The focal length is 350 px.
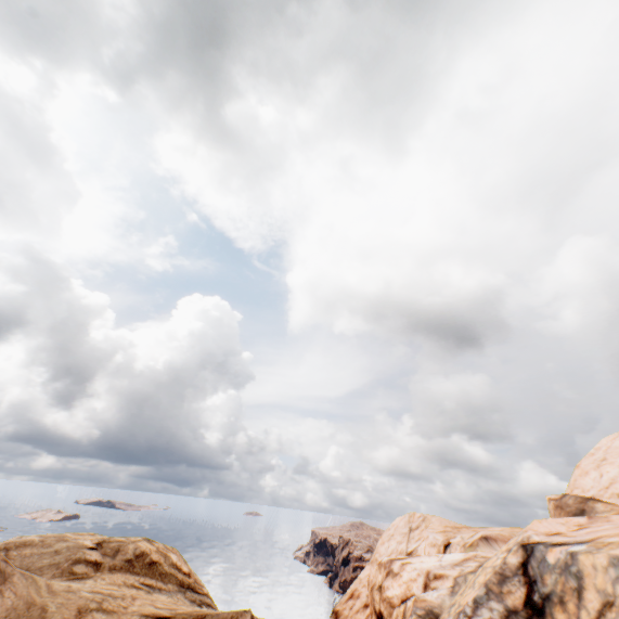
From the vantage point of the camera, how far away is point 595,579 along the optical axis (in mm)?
14695

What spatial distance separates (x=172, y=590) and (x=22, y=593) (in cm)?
355

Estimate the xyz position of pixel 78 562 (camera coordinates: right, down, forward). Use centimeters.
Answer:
(-567, 621, 835)

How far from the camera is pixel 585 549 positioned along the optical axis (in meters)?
15.9

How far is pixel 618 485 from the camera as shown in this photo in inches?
1392

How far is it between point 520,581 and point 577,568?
10.8ft

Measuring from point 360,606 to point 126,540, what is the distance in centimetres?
6633

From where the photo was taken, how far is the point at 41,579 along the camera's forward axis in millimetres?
6599

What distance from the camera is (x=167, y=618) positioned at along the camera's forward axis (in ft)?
19.6

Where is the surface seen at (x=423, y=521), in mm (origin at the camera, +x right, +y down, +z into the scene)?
(19509, 36907, 60112)

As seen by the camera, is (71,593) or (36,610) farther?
(71,593)

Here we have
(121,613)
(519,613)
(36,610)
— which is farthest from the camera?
(519,613)

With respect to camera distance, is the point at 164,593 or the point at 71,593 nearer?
the point at 71,593

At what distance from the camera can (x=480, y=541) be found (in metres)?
40.9

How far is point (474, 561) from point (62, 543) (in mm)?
25779

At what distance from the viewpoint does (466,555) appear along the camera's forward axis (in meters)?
25.0

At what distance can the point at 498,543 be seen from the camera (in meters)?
40.4

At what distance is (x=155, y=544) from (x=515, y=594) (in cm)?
1802

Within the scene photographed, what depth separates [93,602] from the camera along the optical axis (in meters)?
6.19

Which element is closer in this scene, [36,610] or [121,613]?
[36,610]

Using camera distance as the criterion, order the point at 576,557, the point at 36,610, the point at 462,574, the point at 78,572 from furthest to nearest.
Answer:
1. the point at 462,574
2. the point at 576,557
3. the point at 78,572
4. the point at 36,610

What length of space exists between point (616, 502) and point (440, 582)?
23975 mm

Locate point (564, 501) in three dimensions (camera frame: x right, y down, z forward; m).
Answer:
(27.05, 20.58, 37.40)
